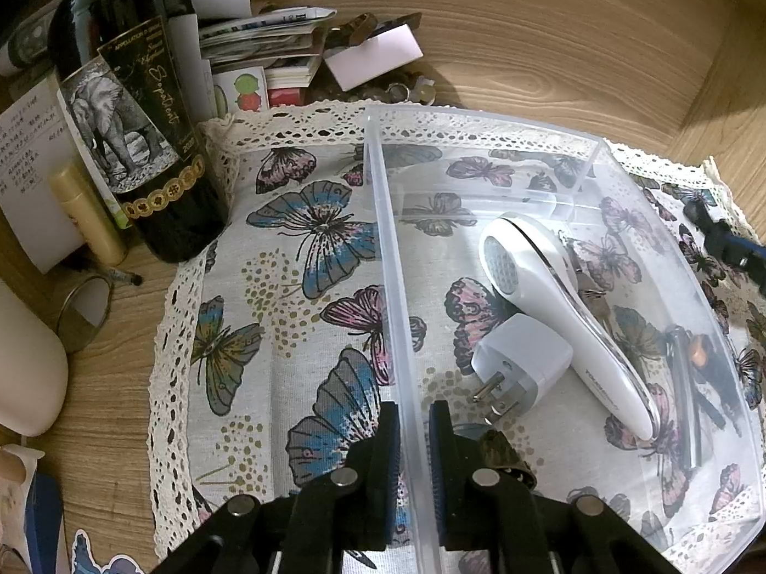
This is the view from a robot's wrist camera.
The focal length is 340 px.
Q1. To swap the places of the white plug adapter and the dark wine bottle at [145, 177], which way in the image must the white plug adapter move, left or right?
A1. Left

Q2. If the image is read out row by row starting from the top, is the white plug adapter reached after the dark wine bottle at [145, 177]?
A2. Yes

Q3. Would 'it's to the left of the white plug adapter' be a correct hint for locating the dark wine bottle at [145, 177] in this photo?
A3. Yes

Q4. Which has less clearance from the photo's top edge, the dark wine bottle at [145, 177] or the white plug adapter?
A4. The dark wine bottle

